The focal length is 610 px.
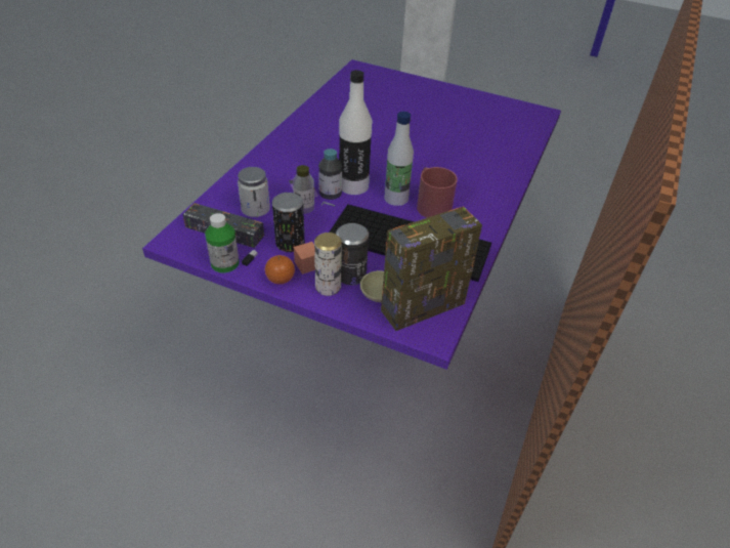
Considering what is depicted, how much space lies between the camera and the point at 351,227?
1236 millimetres

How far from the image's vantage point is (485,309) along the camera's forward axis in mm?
2315

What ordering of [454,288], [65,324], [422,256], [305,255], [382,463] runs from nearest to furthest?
1. [422,256]
2. [454,288]
3. [305,255]
4. [382,463]
5. [65,324]

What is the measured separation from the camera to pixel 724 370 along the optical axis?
84.49 inches

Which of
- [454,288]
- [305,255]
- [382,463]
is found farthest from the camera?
[382,463]

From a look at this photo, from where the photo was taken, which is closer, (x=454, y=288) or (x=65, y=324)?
(x=454, y=288)

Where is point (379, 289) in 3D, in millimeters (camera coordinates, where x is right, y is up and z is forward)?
(30, -32, 1278)

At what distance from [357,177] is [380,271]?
31.2 centimetres

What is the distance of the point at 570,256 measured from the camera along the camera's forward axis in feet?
8.390

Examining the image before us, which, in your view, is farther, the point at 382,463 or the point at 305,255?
the point at 382,463

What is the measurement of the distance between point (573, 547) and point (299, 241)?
1.154 m

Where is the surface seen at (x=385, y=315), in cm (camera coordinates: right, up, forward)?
(4.1, -8.5, 122.4)

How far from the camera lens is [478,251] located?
4.457 ft

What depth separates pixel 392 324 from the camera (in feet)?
3.949

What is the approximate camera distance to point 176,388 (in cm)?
200.4

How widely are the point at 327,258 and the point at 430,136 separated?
27.82 inches

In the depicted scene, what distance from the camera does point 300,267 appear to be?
1305mm

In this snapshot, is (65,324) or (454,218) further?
(65,324)

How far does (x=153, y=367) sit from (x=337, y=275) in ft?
3.646

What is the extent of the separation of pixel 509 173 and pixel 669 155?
0.777m

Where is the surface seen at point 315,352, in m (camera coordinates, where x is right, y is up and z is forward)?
(-0.173, -0.278, 2.134)

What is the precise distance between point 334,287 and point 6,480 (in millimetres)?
1235

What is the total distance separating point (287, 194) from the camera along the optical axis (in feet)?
4.297
